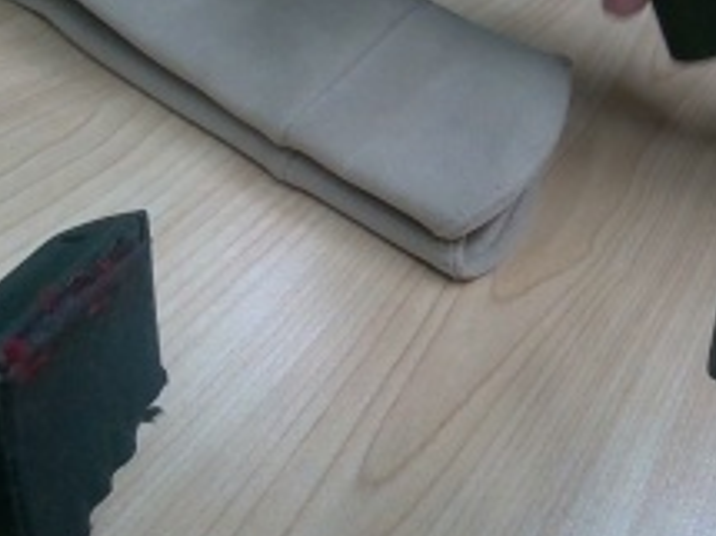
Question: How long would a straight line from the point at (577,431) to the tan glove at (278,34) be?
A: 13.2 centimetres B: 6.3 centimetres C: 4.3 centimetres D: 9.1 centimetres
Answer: A

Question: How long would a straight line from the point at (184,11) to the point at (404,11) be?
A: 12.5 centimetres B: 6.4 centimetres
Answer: B

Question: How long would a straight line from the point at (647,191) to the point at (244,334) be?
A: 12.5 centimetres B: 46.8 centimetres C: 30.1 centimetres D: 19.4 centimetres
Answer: A

